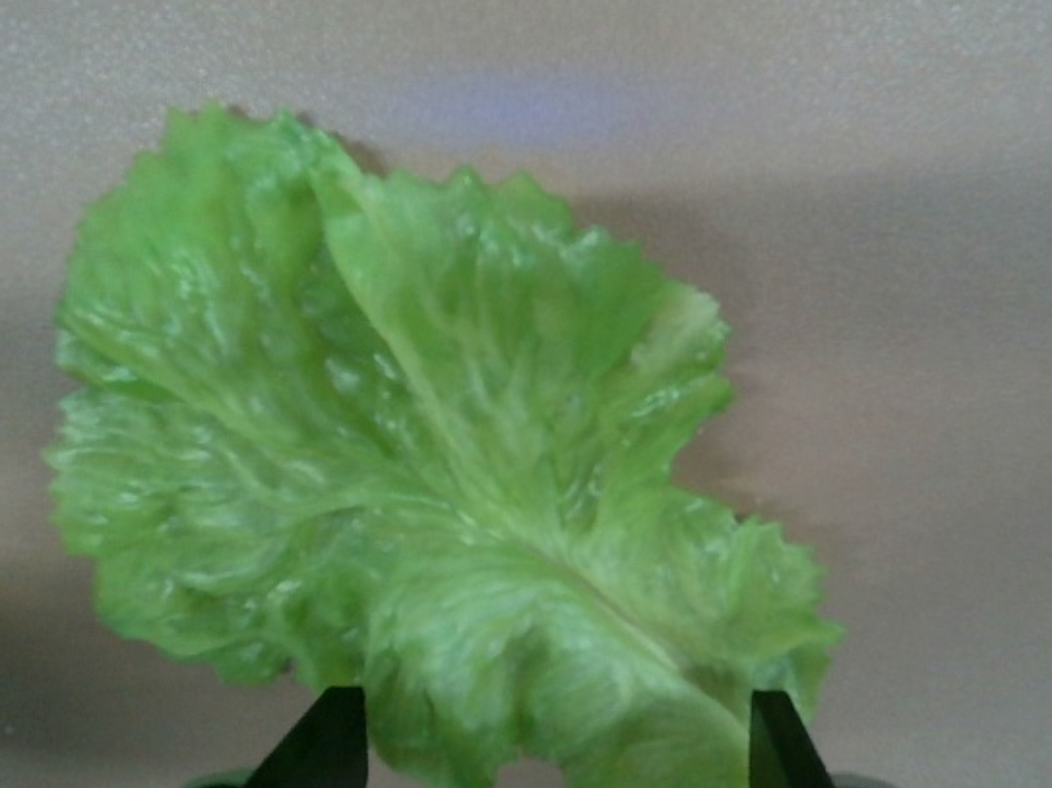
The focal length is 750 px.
Prompt: Depth estimate for the lettuce, please. (in inches) Reply in plain English.
Response: Its depth is about 4.9 inches.

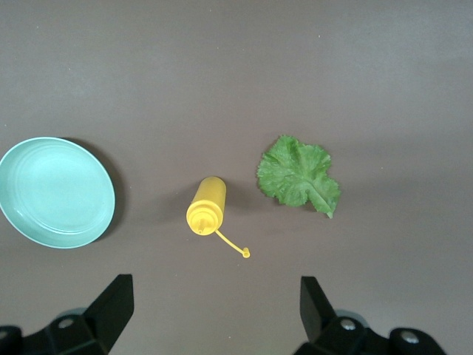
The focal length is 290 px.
Prompt: Depth estimate for the yellow squeeze bottle, please. (in inches) Reply in plain English.
Response: Its depth is about 14.0 inches.

